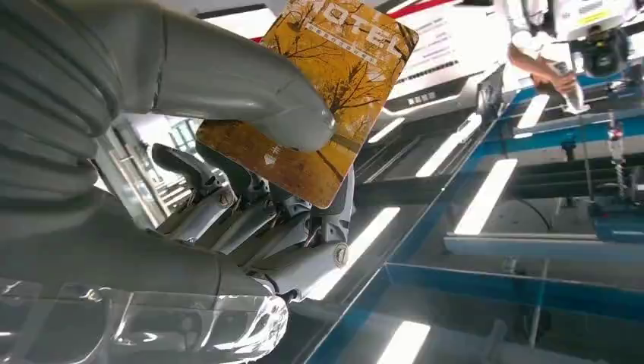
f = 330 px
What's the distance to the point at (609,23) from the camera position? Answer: 1.42 metres
